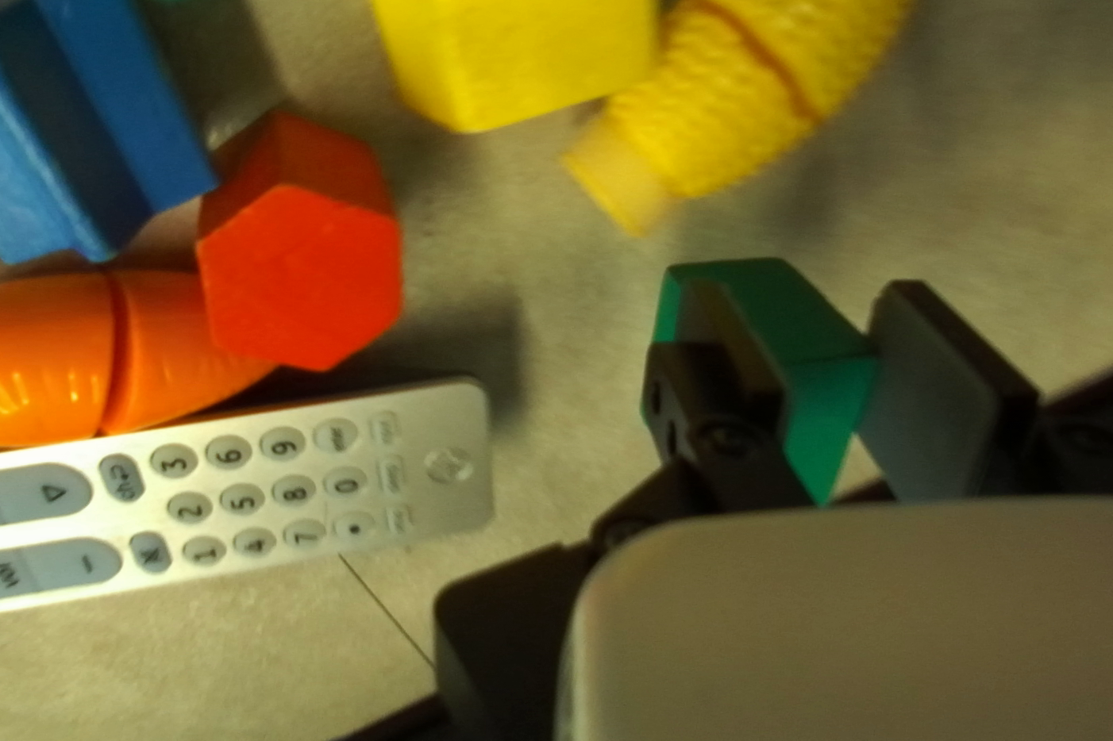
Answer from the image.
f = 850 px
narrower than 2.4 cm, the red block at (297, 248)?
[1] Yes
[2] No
[2]
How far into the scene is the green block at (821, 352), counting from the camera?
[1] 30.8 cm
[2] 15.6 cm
[2]
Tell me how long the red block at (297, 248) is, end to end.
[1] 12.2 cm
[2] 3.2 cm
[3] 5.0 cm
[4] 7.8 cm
[3]
